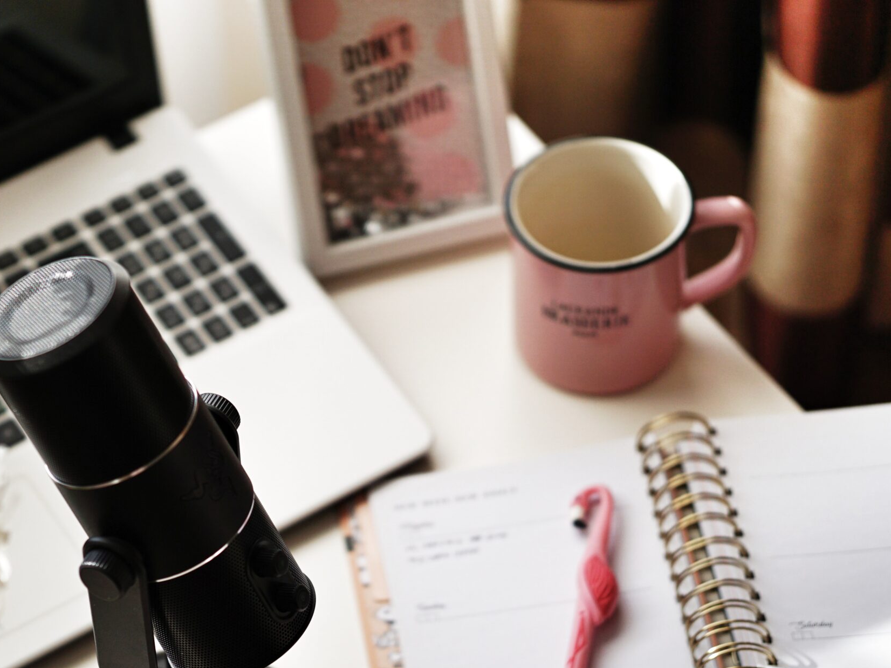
Please estimate how far the surface at <570, 91> lies from the microphone body at <146, 464>.
Answer:
The distance is about 59.1 cm.
Based on this photo, what's the distance between the printed planner page at <521, 640> and the black podcast microphone at <162, 576>?
Answer:
It comes to 19.6 cm.
closer one? the pink flamingo pen at <584, 629> / the microphone body at <146, 464>
Answer:
Closer: the microphone body
Find out if the black podcast microphone at <162, 576> is farther than 39 cm from the camera
Answer:
yes
depth of the pink enamel mug at <609, 260>
Answer:
Approximately 90.6 cm.
Which one is less deep in the scene, the surface at <589, 556> or the surface at <570, 91>?
Answer:
The surface at <589, 556>, I think.
